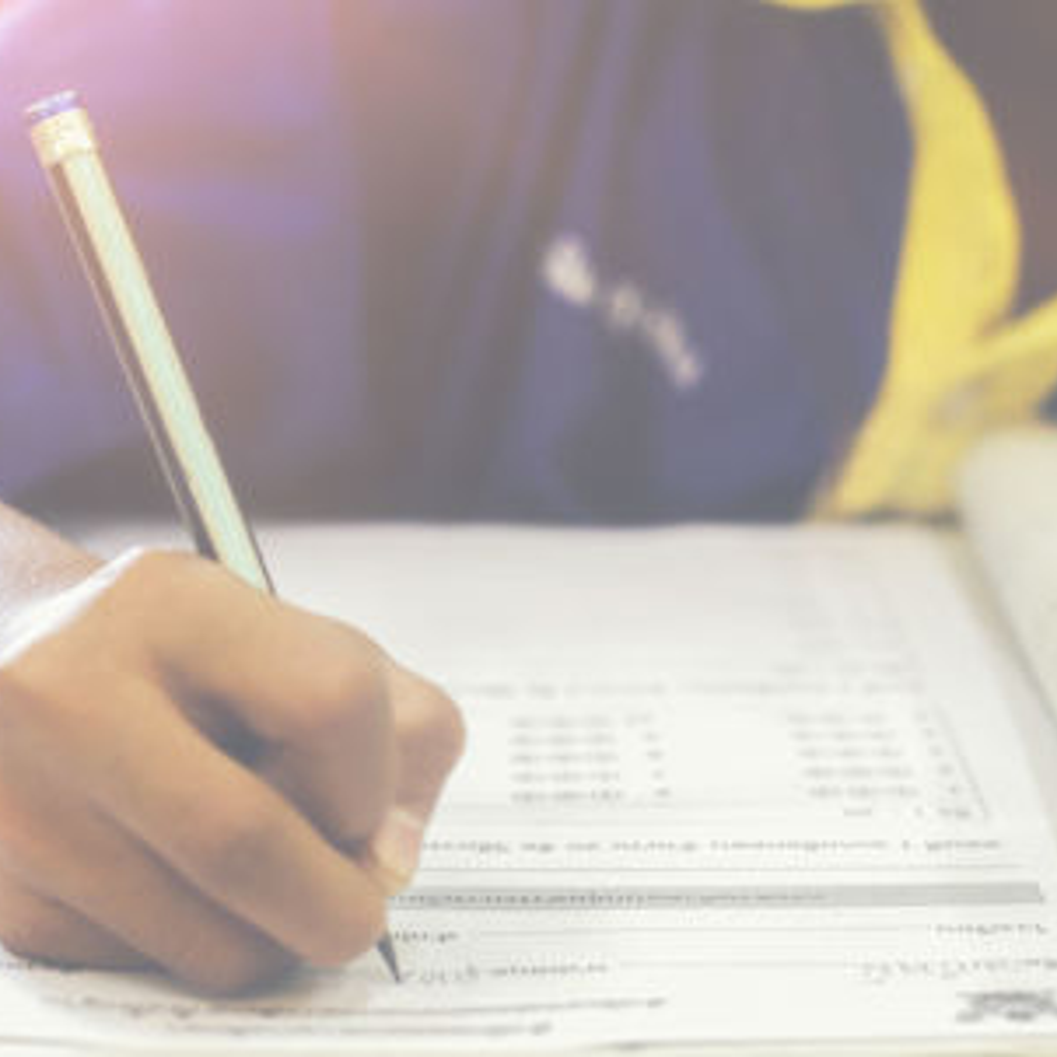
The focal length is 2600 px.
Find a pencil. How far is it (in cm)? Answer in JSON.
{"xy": [148, 351], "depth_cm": 44.1}
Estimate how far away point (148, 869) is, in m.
0.43
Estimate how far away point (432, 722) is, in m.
0.44
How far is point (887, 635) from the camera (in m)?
0.57
